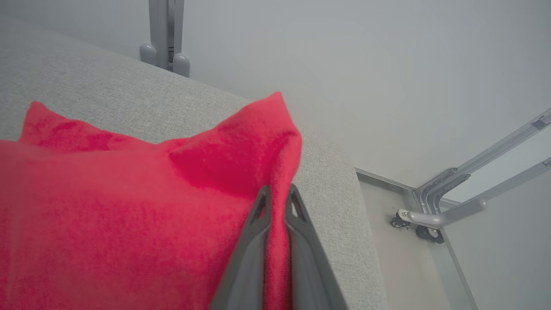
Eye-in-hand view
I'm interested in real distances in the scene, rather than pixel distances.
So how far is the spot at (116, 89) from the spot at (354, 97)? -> ~49.6cm.
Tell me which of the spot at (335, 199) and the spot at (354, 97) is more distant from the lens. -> The spot at (354, 97).
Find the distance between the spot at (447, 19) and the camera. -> ~39.8cm.
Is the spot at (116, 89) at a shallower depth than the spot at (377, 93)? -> Yes.
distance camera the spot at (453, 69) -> ~46.3cm.
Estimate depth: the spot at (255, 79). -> ~53.1cm.
